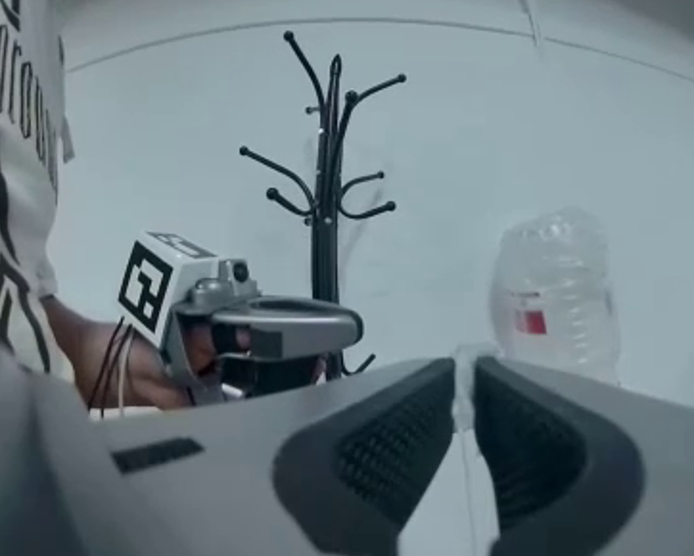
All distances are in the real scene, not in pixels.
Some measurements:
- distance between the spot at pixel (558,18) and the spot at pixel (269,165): 138 cm
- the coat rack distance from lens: 58 cm
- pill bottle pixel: Pill bottle not found
